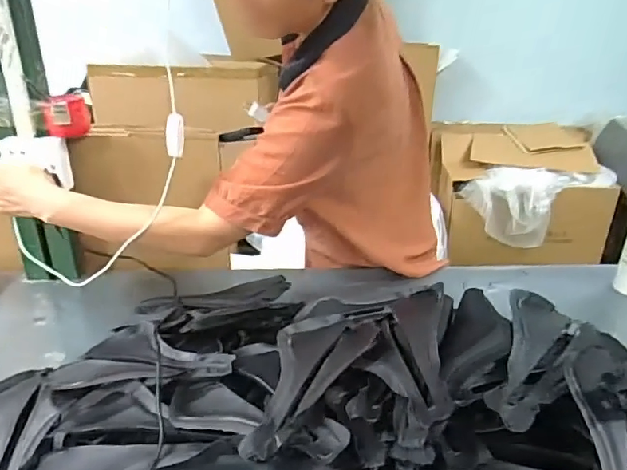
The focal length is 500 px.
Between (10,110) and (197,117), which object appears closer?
(10,110)

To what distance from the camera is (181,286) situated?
939mm

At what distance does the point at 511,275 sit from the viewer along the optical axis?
1.02m

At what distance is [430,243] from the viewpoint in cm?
101.4

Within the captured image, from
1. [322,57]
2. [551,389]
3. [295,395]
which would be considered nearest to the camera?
[551,389]

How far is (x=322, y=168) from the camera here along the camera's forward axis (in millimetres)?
747

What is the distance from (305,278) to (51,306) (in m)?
0.50

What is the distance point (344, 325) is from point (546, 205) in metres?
2.33

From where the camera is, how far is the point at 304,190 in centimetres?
75.6

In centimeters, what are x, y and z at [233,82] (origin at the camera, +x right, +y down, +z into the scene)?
(-41.4, -78.9, 264.9)

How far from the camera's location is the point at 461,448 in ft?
1.61

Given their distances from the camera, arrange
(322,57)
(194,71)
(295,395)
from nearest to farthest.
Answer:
(295,395) → (322,57) → (194,71)

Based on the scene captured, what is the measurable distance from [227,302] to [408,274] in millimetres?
393

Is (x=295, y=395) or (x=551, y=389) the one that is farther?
(x=295, y=395)

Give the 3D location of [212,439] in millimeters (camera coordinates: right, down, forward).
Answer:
(-111, 225, 552)

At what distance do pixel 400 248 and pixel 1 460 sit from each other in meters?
0.70

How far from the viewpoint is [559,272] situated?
1031 mm

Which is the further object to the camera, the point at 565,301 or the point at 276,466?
the point at 565,301

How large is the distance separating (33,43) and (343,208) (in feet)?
1.90

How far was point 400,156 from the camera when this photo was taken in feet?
3.05

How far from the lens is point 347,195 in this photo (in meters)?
0.94

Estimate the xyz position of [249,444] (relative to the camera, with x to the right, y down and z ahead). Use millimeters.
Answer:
(-65, 210, 504)

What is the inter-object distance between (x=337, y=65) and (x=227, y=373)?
442 mm
